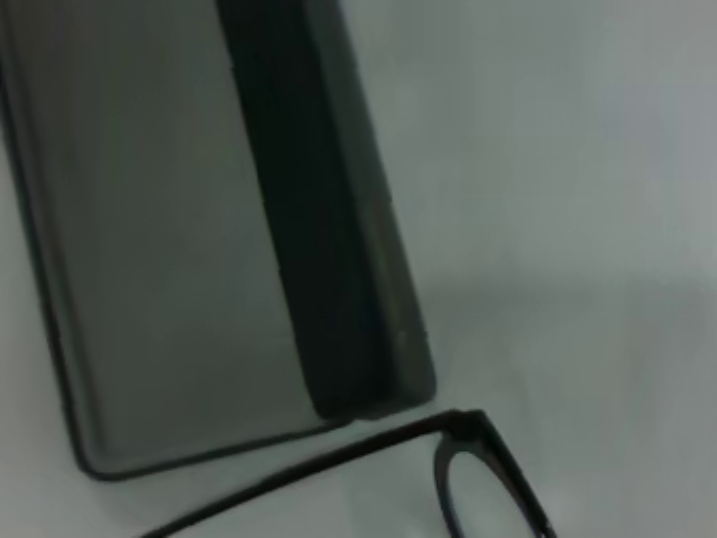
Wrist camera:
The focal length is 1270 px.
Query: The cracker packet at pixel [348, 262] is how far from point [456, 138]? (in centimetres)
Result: I don't see any cracker packet in this image.
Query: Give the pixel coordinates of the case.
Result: [178, 114]
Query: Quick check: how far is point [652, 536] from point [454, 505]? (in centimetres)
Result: 5.5 centimeters
